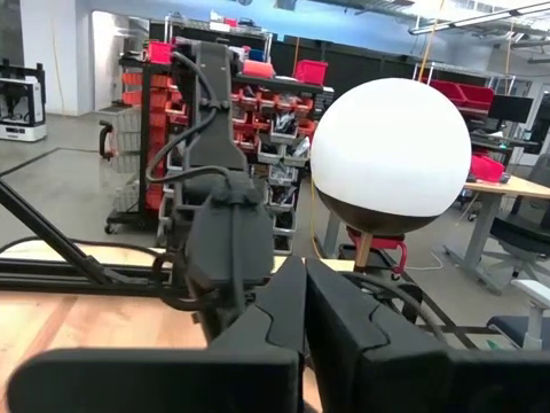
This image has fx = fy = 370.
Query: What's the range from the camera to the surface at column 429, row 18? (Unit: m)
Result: Roughly 4.71 meters.
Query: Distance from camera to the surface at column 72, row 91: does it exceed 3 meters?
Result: Yes
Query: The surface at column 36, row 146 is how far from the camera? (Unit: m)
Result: The camera is 4.53 meters from the surface at column 36, row 146.
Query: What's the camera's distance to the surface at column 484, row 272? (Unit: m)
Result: 2.82 meters or so.
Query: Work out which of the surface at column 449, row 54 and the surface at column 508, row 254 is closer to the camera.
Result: I'd say the surface at column 508, row 254.
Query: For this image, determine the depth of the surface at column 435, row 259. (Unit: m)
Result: Roughly 3.06 meters.
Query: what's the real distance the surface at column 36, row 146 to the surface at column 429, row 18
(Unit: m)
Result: I'd say 5.20 meters.
